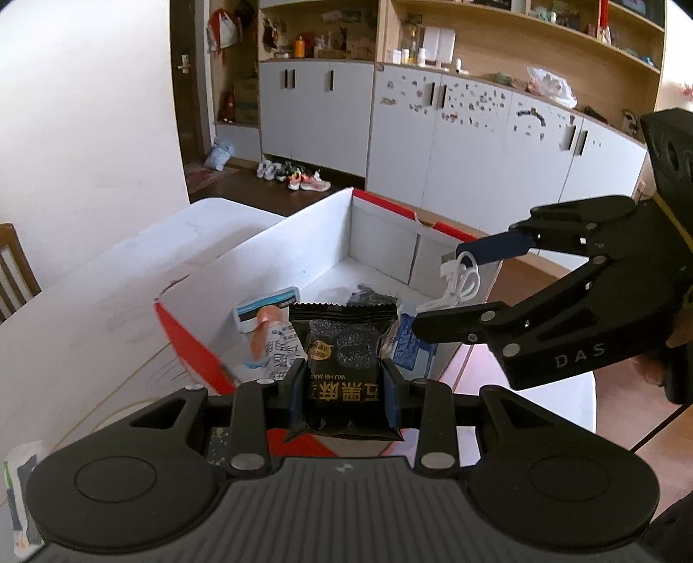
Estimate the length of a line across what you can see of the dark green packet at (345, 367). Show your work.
True size ≈ 5.3 cm
Opposite edges: (345, 306), (346, 438)
Size in the image = √((346 − 345)² + (438 − 306)²) = 132 px
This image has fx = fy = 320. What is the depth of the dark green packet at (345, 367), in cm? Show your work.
Depth = focal length × true size ÷ size in the image = 320 × 5.3 ÷ 132 = 12.8 cm
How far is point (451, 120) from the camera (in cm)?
159.1
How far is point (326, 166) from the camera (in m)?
2.24
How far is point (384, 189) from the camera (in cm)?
209.9
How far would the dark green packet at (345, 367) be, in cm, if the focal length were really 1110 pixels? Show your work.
Depth = focal length × true size ÷ size in the image = 1110 × 5.3 ÷ 132 = 44.6 cm
